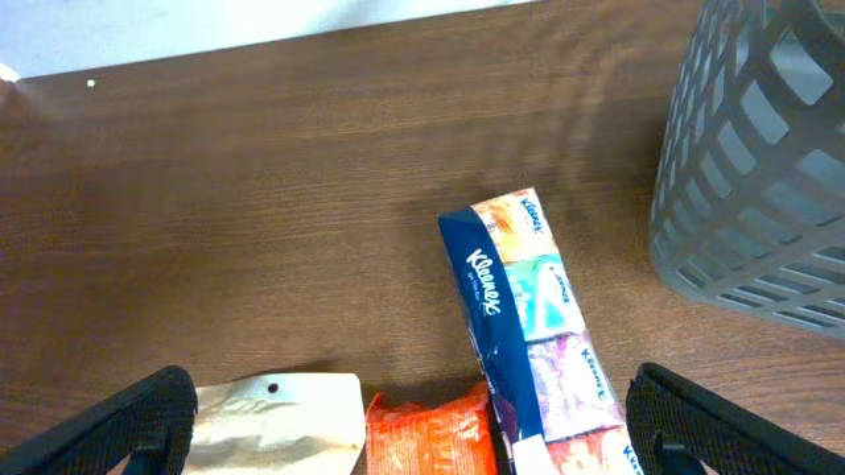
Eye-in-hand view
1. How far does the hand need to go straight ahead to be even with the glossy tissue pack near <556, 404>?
About 0.106 m along the axis.
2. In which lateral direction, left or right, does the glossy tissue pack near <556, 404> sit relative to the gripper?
Hmm, right.
